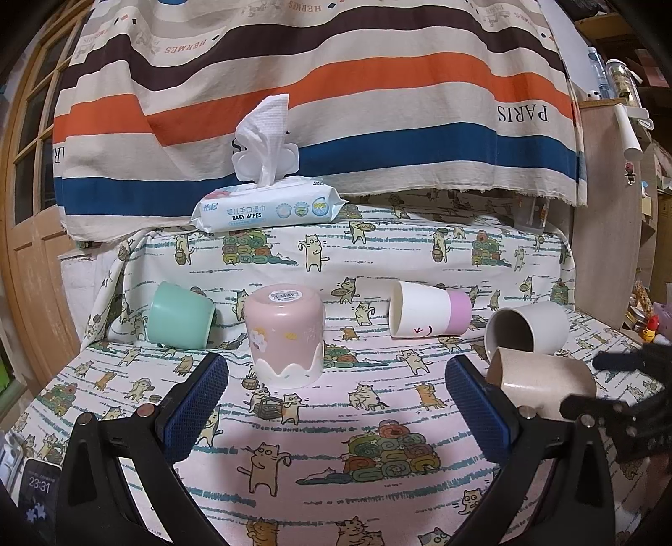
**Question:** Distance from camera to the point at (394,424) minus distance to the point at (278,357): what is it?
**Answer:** -38 millimeters

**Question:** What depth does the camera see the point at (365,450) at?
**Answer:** 176 millimeters

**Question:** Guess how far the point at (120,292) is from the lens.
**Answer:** 309 millimeters

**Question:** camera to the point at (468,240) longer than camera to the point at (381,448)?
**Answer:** yes

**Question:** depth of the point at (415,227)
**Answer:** 381 millimeters

